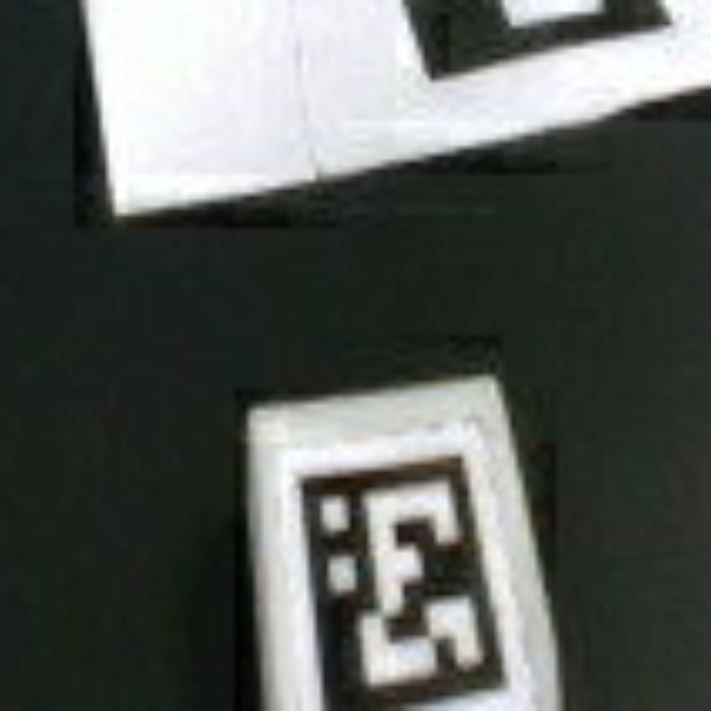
(1) Give an estimate of the distance between point 231,110 and point 238,560.
[1] 30 mm
[2] 17 mm
[3] 52 mm
Solution: 3
(2) Measure how far point 271,432 and point 238,674 are from each other. No need to be exact.
Solution: 17 mm
(3) what depth is point 231,110 at
[1] 92 mm
[2] 169 mm
Solution: 2
(4) From this vantage point, how far off is point 271,432?
[1] 232 mm
[2] 119 mm
Solution: 2
